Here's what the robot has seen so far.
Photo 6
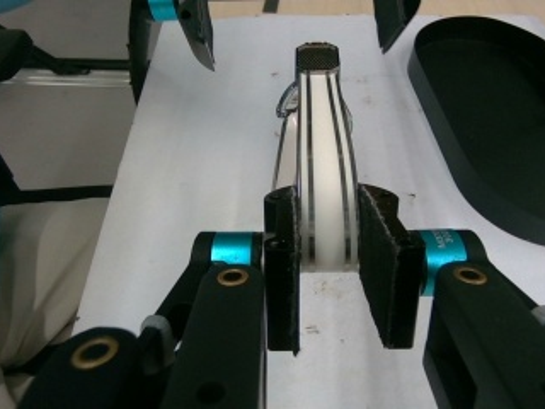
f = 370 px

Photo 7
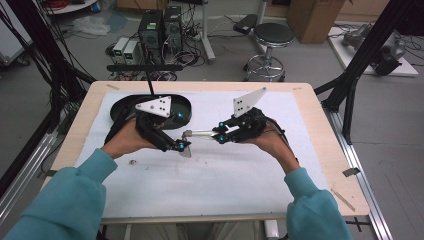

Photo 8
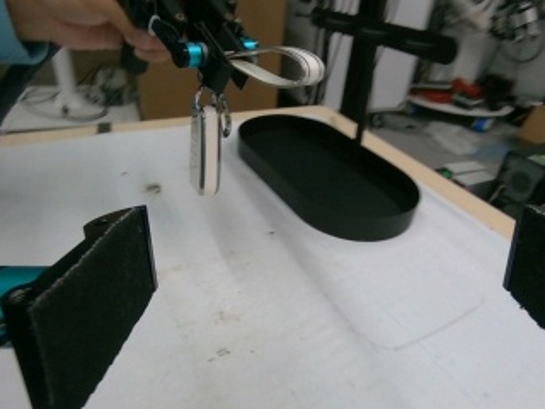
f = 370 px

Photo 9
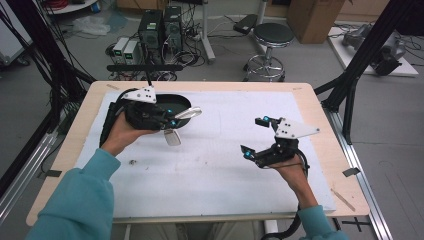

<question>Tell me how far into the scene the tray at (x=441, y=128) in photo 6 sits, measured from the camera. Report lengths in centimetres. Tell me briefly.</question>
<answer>33.4 centimetres from the camera.</answer>
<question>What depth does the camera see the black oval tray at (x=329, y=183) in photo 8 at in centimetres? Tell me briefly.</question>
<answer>47.9 centimetres.</answer>
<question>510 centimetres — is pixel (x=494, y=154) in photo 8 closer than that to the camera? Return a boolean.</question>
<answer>true</answer>
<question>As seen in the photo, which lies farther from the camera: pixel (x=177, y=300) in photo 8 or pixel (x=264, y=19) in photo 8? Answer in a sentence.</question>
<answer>Pixel (x=264, y=19) in photo 8 is further.</answer>
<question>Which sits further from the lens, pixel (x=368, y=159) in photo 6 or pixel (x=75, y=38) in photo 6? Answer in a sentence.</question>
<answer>That would be pixel (x=75, y=38) in photo 6.</answer>
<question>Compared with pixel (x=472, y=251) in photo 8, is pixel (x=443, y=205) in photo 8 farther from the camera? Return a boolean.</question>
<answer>true</answer>
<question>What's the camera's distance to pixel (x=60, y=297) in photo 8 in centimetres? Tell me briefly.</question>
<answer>Around 5.8 centimetres.</answer>
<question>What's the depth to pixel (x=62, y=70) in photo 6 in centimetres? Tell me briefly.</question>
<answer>Roughly 139.9 centimetres from the viewpoint.</answer>
